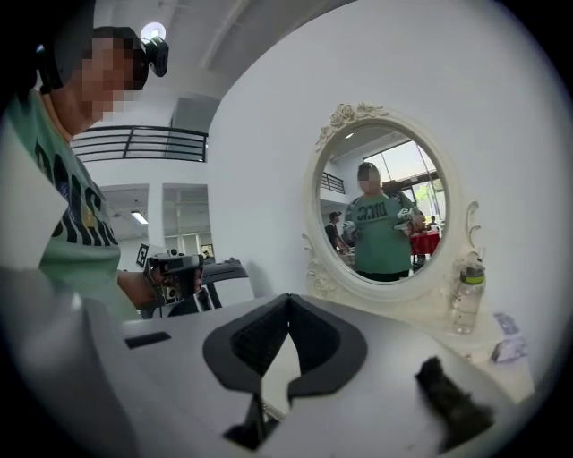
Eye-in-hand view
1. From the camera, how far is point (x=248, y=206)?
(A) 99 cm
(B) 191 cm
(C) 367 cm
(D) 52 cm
A
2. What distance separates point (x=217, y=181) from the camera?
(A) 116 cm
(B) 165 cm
B
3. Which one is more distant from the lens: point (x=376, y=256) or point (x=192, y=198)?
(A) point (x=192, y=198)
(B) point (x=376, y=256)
A
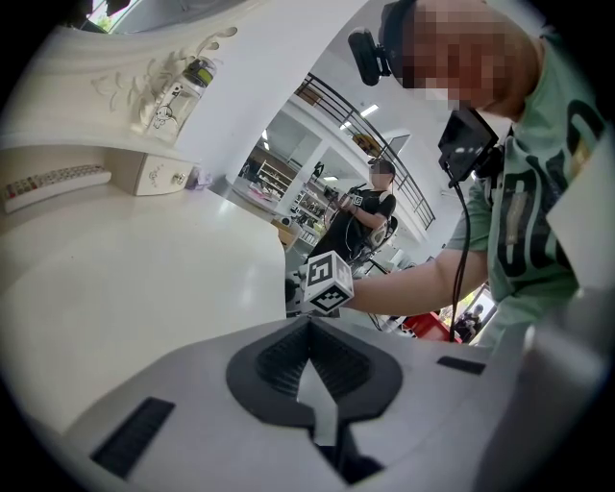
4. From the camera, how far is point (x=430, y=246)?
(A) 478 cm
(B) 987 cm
A
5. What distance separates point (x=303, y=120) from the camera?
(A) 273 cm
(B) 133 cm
A
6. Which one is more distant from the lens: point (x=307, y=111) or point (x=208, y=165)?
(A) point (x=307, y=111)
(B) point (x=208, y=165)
A
